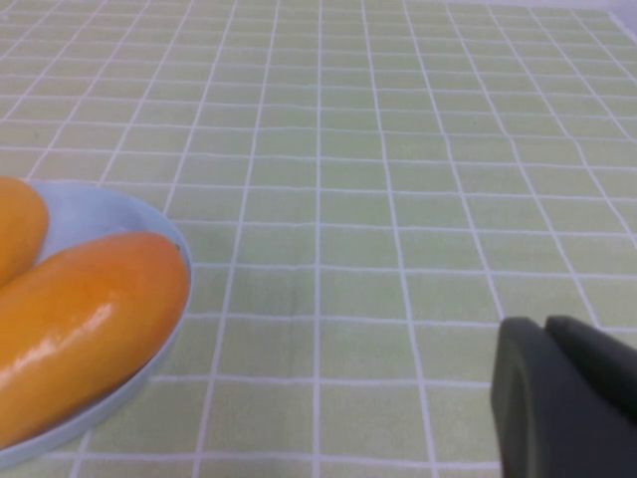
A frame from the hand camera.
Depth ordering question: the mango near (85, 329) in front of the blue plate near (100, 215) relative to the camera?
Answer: yes
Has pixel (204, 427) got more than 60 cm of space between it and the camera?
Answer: no
